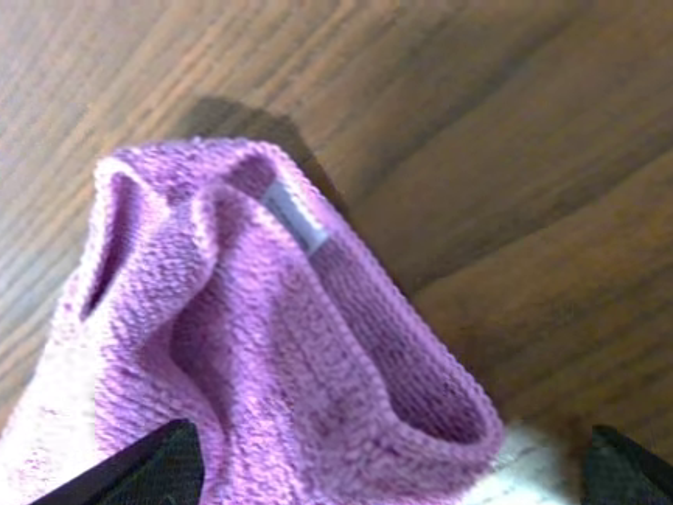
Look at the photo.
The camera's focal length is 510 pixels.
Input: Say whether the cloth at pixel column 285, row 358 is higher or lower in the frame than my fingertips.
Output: higher
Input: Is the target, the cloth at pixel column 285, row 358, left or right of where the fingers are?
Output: left
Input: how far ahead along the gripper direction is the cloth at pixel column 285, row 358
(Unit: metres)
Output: 0.018
